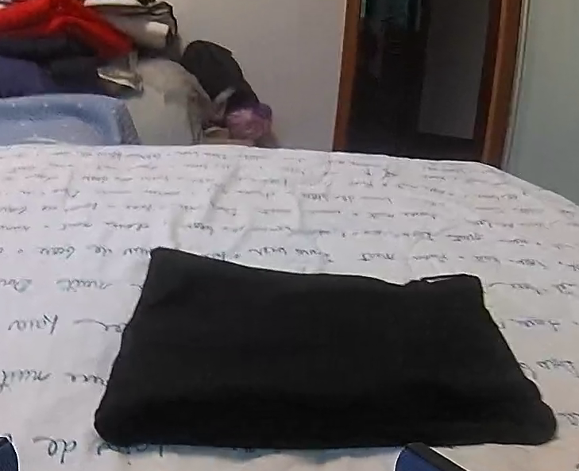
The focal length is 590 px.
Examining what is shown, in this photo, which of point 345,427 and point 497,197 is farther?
point 497,197

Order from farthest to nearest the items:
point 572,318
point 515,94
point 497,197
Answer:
1. point 515,94
2. point 497,197
3. point 572,318

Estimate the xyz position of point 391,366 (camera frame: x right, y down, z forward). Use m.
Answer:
(0.062, 0.077, 0.347)

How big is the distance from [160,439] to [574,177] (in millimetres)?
1364

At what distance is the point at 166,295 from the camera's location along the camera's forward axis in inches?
16.80

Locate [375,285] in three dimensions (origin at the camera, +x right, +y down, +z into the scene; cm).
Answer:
(6.7, 3.8, 45.8)

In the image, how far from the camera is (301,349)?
0.36m

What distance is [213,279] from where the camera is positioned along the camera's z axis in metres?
0.45

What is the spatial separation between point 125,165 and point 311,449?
640mm

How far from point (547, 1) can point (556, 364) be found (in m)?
1.47

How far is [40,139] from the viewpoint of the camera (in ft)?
3.79

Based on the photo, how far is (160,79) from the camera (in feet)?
7.55

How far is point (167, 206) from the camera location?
67.2 cm

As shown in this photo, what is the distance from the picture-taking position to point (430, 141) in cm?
413.1

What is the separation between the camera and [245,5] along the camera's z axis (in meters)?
2.65

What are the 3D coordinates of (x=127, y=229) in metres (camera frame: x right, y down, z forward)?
(-0.163, -0.007, 0.585)

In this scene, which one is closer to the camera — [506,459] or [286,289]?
[506,459]

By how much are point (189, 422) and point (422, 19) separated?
14.056 ft

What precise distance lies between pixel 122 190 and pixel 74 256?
0.23 metres

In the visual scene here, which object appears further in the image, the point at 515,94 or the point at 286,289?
the point at 515,94

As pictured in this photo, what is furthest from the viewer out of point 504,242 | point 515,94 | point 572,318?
point 515,94

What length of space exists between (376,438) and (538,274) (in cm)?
35.0

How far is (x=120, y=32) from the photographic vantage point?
2245 millimetres
